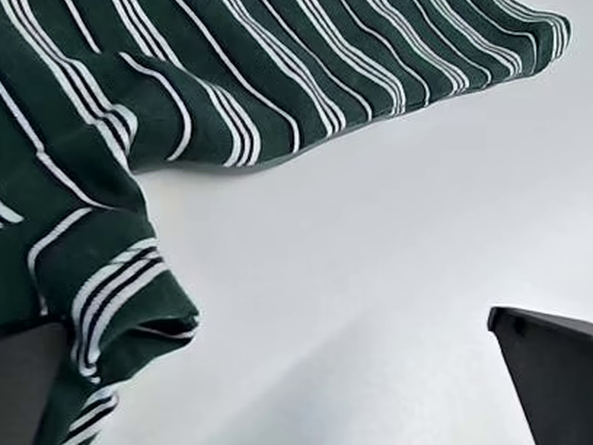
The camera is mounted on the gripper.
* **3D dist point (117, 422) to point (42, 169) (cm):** 6.8
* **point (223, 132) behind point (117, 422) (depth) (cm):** 4.3
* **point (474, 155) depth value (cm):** 21.4
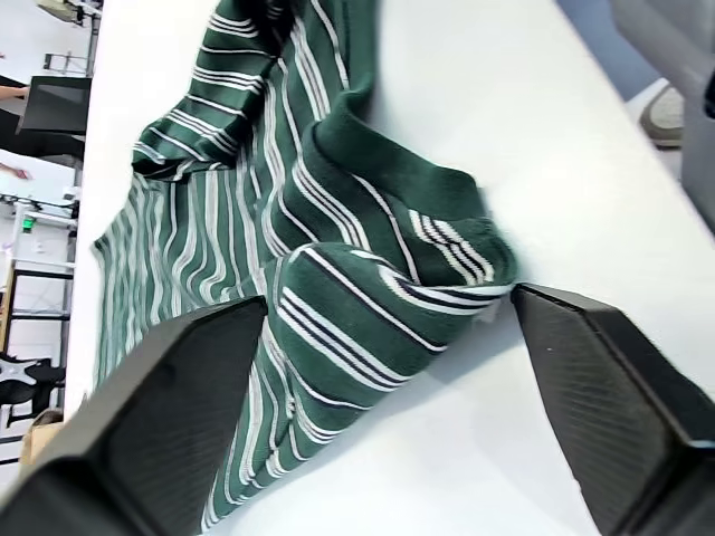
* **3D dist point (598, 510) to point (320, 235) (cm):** 12.2
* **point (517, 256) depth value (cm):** 10.4
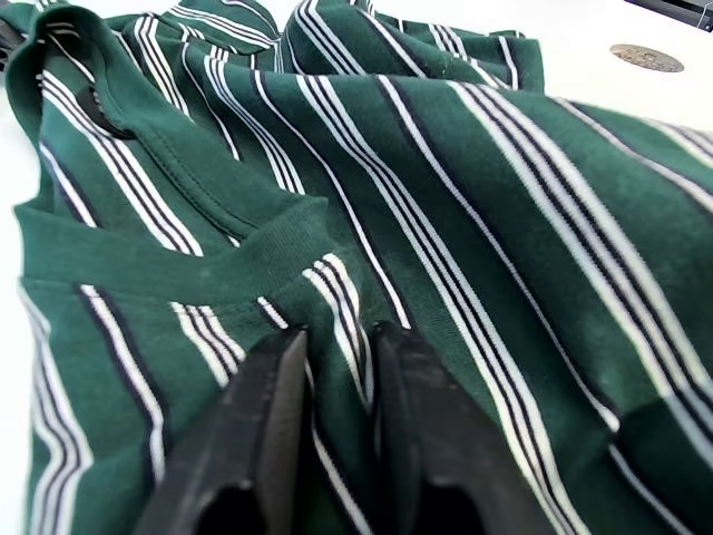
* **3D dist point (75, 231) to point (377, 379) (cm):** 11.0
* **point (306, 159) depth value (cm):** 12.8
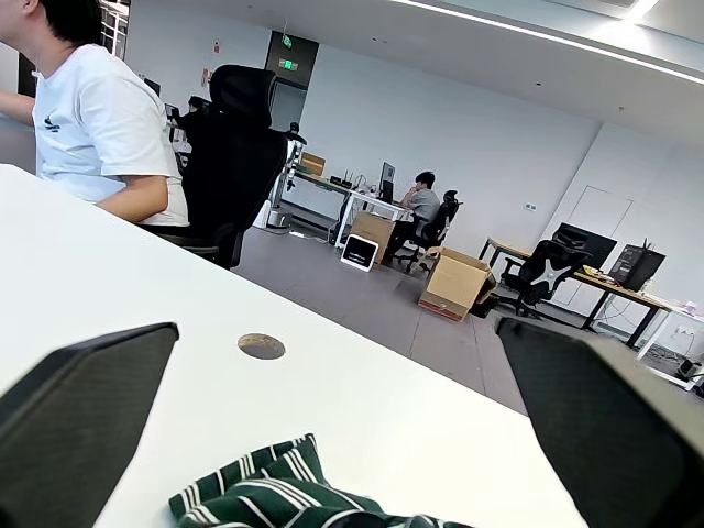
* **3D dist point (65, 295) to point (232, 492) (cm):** 29.2
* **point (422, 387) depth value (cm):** 37.9
